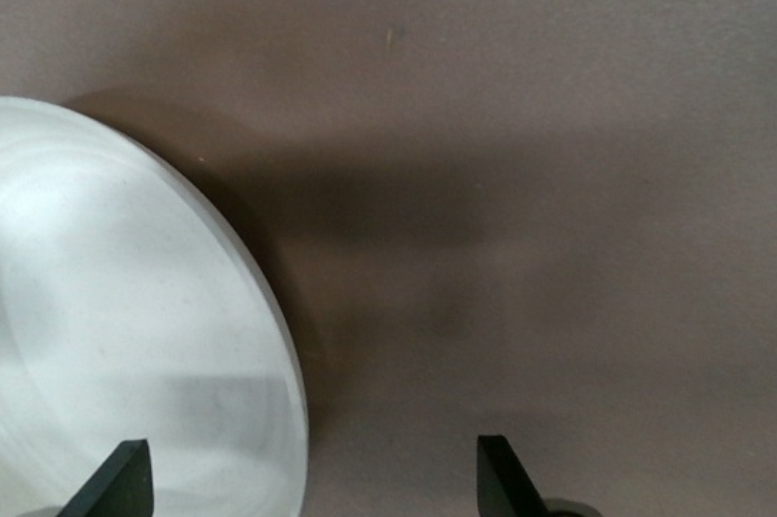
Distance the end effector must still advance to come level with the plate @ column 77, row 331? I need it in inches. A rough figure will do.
2 in
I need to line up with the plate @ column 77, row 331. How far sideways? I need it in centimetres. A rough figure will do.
left: 10 cm
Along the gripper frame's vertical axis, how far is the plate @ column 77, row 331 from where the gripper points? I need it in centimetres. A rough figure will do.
up: 2 cm
